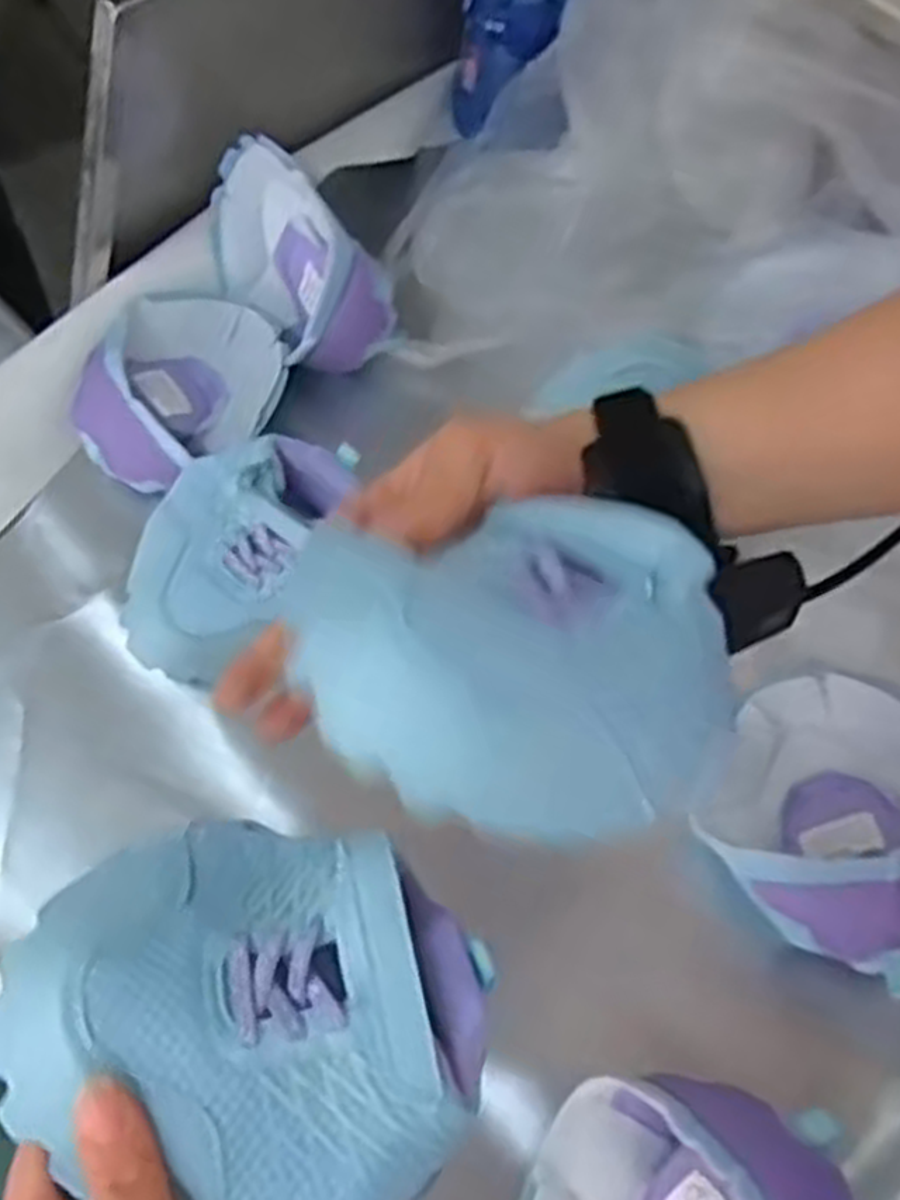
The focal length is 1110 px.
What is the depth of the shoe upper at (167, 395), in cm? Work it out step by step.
Endpoints: (74, 395), (281, 395)
True size ≈ 12.6 cm
Size in the image = 281 − 74 = 207 px
Depth = focal length × true size ÷ size in the image = 1110 × 12.6 ÷ 207 = 67.6 cm
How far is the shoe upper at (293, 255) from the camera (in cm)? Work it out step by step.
Endpoints: (223, 155), (379, 348)
True size ≈ 15.2 cm
Size in the image = √((379 − 223)² + (348 − 155)²) = 248 px
Depth = focal length × true size ÷ size in the image = 1110 × 15.2 ÷ 248 = 68.0 cm
